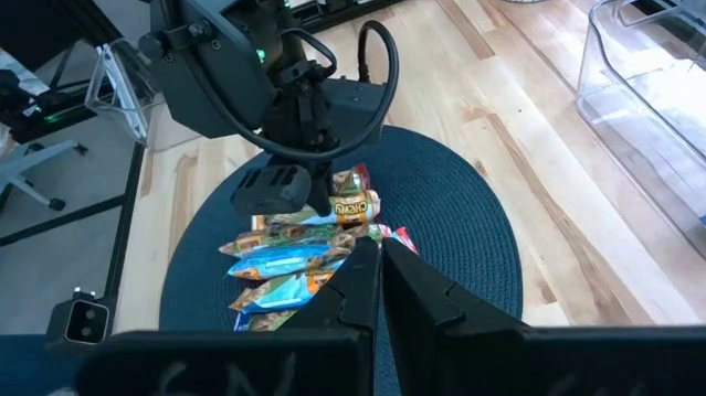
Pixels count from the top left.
The z-distance from the camera to the surface at x=575, y=30 is 46.5 cm.
A string stretched from the surface at x=59, y=218 to the surface at x=61, y=111 would measure 149.6 cm.
From the viewpoint of this photo, the surface at x=424, y=122 is 44.6 cm away.
Measured point to point, the surface at x=575, y=30 and the surface at x=643, y=271 are 32.9 cm apart.
The surface at x=61, y=111 appears at a camera distance of 66.3 cm.
The image puts the surface at x=59, y=218 at a depth of 179.7 cm.
Measured from the camera, the surface at x=643, y=271 is 30.1 cm away.
